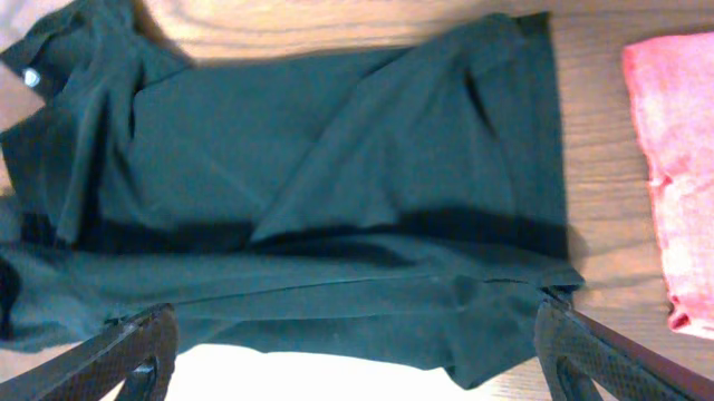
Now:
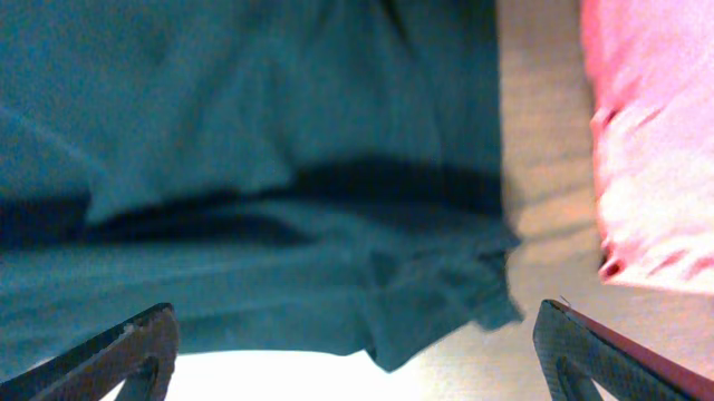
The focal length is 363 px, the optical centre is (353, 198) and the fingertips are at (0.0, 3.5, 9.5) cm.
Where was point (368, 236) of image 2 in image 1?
[454, 264]
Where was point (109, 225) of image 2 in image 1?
[266, 244]
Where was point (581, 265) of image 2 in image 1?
[650, 314]
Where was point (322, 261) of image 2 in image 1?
[416, 281]
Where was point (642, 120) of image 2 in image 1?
[694, 189]
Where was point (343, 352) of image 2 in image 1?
[425, 367]
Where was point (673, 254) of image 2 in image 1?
out of view
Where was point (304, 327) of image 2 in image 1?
[397, 340]
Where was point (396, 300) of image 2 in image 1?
[474, 322]
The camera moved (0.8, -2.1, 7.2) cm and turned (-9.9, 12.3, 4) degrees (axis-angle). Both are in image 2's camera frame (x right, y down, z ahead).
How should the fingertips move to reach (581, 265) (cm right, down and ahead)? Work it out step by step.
In image 1: (650, 314)
Lens distortion: small
Without the rotation = (650, 314) rotated by (9.9, -12.3, -4) degrees = (535, 222)
Parallax in x = 535 - 581 = -46 px
Pixels from centre = 535 - 353 = 182 px
Depth = (focal length × move right - pixels from centre × move ahead) / parallax = (363 × 0.8 - 182 × 7.2) / (-46) = (290.4 - 1310.4) / (-46) = -1020 / (-46) = 22.2 cm
Right of the camera ≈ 14.1 cm
Down from the camera ≈ 4.2 cm
From the fingertips = (right, down, depth) - fingertips = (14.1, 4.2, 22.2) - (0.0, 3.5, 9.5) = (14.1, 0.7, 12.7) cm
Between the fingers? no
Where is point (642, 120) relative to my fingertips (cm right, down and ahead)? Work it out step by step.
In image 1: (694, 189)
Lens distortion: small
Without the rotation = (694, 189) rotated by (9.9, -12.3, -4) degrees = (573, 113)
Parallax in x = 573 - 642 = -69 px
Pixels from centre = 573 - 353 = 220 px
Depth = (focal length × move right - pixels from centre × move ahead) / parallax = (363 × 0.8 - 220 × 7.2) / (-69) = (290.4 - 1584) / (-69) = -1293.6 / (-69) = 18.7 cm
Right of the camera ≈ 15.1 cm
Down from the camera ≈ -4.1 cm
From the fingertips = (right, down, depth) - fingertips = (15.1, -4.1, 18.7) - (0.0, 3.5, 9.5) = (15.1, -7.6, 9.2) cm
Between the fingers? no
